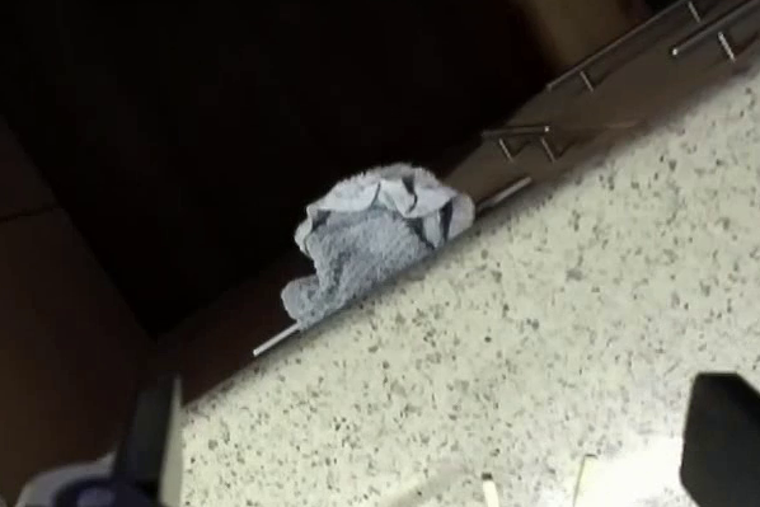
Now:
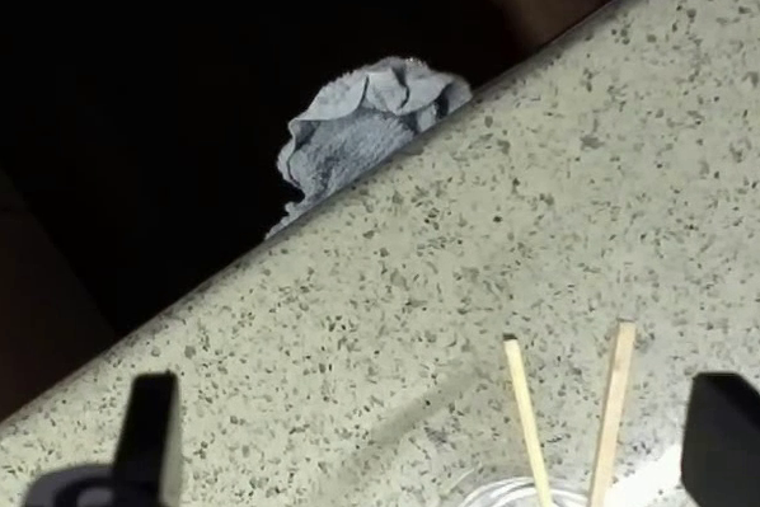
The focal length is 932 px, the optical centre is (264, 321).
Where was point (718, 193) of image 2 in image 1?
[687, 322]
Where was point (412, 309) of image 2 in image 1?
[409, 414]
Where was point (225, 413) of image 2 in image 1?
[242, 497]
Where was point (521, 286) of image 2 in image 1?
[506, 397]
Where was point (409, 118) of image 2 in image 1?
[417, 222]
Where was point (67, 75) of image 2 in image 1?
[94, 67]
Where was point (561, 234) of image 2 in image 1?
[543, 353]
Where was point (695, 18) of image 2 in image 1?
[676, 168]
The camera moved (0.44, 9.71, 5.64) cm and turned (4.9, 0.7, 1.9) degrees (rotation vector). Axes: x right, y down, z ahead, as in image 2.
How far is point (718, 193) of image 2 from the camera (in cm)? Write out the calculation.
Same point in image 1: (687, 322)
Lens distortion: small
Corrected for the turn = (687, 322) rotated by (-4.9, -0.7, -1.9) degrees = (676, 388)
Disparity in y = 388 - 193 = 195 px
Pixels from centre = 388 - 321 = 67 px
Depth = (focal length · move down - pixels from centre · move ahead) / disparity = (932 · 9.71 - 67 · 5.64) / 195 = (9049.72 - 377.88) / 195 = 8671.84 / 195 = 44.5 cm
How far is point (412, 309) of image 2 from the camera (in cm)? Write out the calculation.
Same point in image 1: (409, 414)
Lens distortion: small
Corrected for the turn = (409, 414) rotated by (-4.9, -0.7, -1.9) degrees = (403, 490)
Disparity in y = 490 - 309 = 181 px
Pixels from centre = 490 - 321 = 169 px
Depth = (focal length · move down - pixels from centre · move ahead) / disparity = (932 · 9.71 - 169 · 5.64) / 181 = (9049.72 - 953.16) / 181 = 8096.56 / 181 = 44.7 cm
